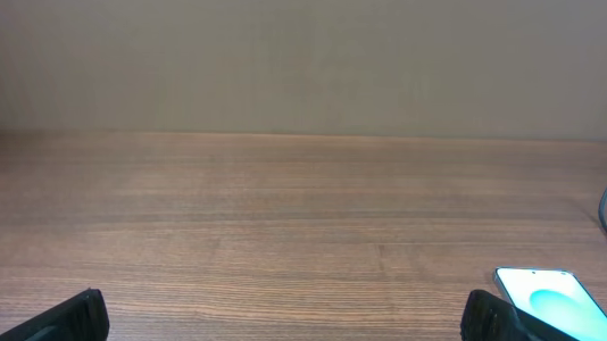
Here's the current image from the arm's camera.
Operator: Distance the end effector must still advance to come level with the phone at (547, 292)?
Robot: 6.7 inches.
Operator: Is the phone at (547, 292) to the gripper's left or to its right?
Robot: Right.
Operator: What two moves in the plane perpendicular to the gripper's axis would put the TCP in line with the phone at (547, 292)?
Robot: Right by 8.9 inches, down by 6.2 inches.
